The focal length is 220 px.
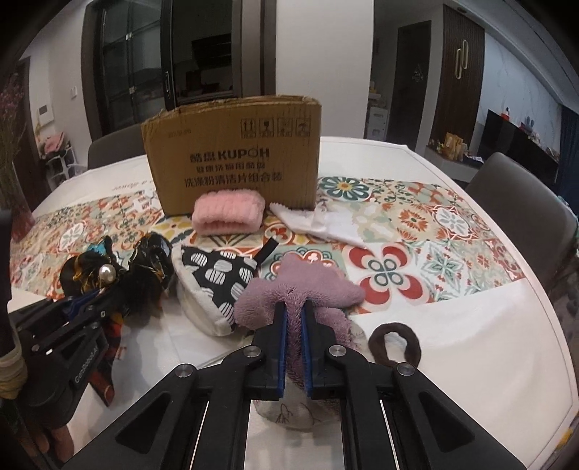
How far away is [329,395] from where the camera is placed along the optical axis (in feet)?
0.219

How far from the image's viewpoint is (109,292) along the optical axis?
13.1cm

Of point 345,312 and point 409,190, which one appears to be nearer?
point 345,312

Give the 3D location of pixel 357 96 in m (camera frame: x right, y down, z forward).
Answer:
(0.413, -0.978, 1.139)

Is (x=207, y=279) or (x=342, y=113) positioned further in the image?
(x=342, y=113)

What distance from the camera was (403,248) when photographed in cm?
26.5

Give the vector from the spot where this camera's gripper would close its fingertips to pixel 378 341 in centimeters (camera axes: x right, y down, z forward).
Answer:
(7.0, 4.1, 3.7)

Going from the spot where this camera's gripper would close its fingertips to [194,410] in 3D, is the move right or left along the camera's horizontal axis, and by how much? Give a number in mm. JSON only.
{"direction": "left", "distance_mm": 35}

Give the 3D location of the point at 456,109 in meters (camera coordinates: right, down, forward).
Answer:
(1.856, -1.599, 1.642)

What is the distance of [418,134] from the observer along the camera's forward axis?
218.5 cm

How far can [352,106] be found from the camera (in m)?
1.191

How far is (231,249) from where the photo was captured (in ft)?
0.850

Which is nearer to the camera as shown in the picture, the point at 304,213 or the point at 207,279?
the point at 207,279

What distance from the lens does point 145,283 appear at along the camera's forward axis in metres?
0.167

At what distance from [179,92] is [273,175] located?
3.937 m

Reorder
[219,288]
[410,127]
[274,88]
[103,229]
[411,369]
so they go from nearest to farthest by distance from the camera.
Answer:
[411,369] → [219,288] → [103,229] → [274,88] → [410,127]

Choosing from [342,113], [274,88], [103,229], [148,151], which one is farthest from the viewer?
[342,113]

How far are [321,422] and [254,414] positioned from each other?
5.2cm

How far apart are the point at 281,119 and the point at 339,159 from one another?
291 mm

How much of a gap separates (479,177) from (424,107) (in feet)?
7.770

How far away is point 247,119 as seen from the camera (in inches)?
8.76

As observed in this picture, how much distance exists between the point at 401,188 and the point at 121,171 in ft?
2.490

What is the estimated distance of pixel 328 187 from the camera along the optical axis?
37.6cm

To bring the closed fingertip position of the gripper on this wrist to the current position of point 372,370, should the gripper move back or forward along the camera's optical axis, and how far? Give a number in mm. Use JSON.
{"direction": "back", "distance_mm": 58}

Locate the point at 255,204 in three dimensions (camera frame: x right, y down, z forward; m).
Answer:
(-0.046, -0.055, 0.270)

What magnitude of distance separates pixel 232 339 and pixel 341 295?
0.323 ft

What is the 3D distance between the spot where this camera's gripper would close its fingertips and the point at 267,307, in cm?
1.6
